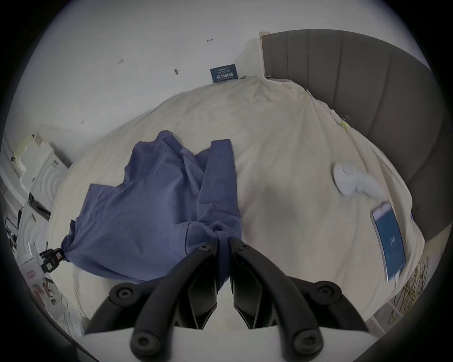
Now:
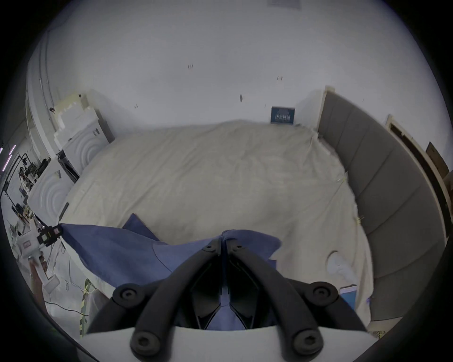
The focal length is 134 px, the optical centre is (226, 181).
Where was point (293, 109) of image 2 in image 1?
[233, 65]
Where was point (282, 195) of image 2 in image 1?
[234, 126]
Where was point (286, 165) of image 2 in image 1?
[233, 103]
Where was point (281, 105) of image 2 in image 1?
[219, 66]
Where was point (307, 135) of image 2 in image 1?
[253, 79]
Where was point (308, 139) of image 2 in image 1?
[254, 80]
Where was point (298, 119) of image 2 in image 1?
[241, 73]
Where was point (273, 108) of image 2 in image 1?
[212, 70]
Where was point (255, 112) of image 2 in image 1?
[195, 80]
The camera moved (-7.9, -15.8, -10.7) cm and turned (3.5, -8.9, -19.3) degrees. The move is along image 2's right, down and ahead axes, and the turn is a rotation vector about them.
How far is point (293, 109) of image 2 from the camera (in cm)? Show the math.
Match in image 1: (233, 65)
Lens distortion: too large to triangulate
Depth ≈ 81.9 cm
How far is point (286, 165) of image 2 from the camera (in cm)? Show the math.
Match in image 1: (233, 103)
Lens distortion: too large to triangulate
Depth ≈ 55.1 cm
